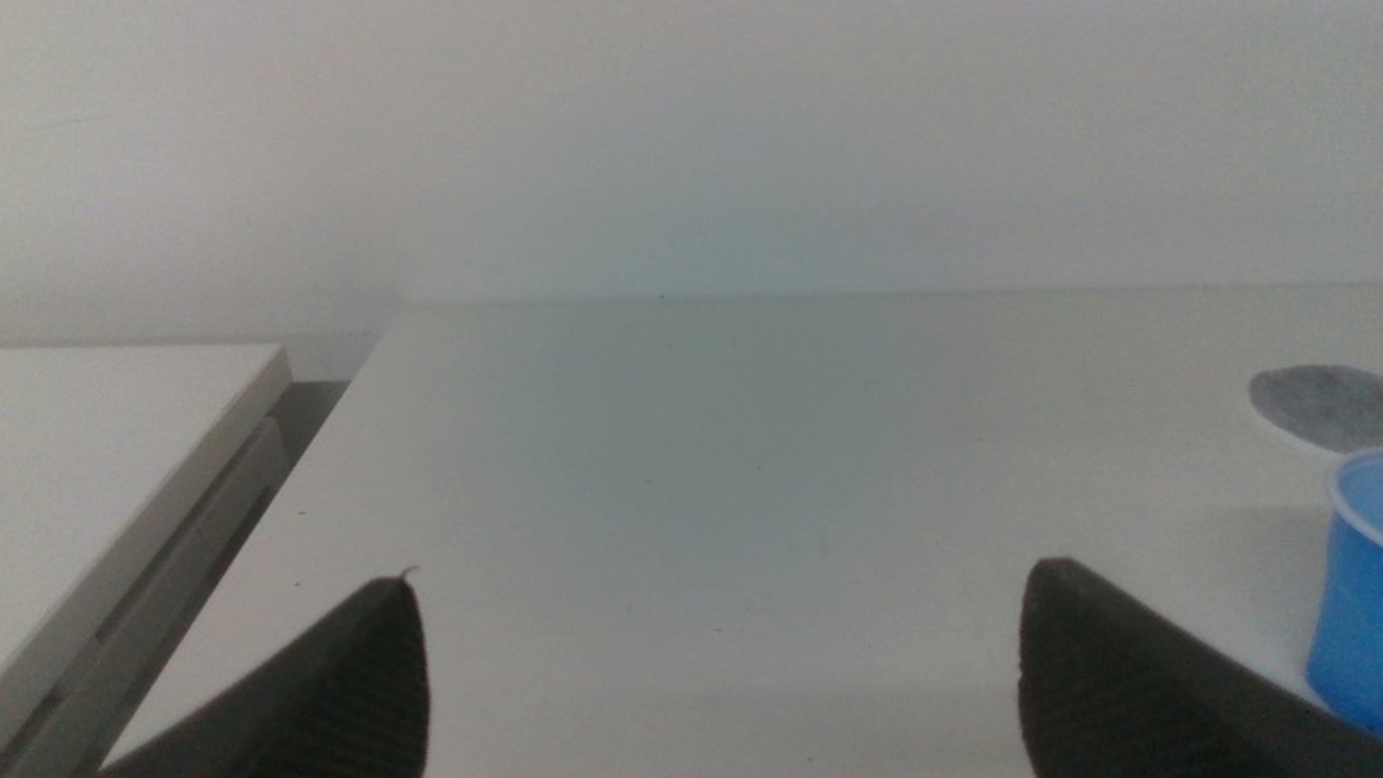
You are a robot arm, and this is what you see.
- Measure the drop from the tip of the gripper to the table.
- approximately 16.8 cm
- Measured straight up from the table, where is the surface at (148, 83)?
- approximately 14.7 cm
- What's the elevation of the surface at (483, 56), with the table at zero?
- approximately 15.6 cm
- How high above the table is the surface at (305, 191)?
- approximately 7.8 cm
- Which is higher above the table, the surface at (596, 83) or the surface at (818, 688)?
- the surface at (596, 83)
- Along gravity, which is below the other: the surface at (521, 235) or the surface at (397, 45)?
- the surface at (521, 235)
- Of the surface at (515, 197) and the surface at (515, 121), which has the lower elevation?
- the surface at (515, 197)
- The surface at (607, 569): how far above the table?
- approximately 0.0 cm
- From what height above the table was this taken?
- approximately 25.0 cm
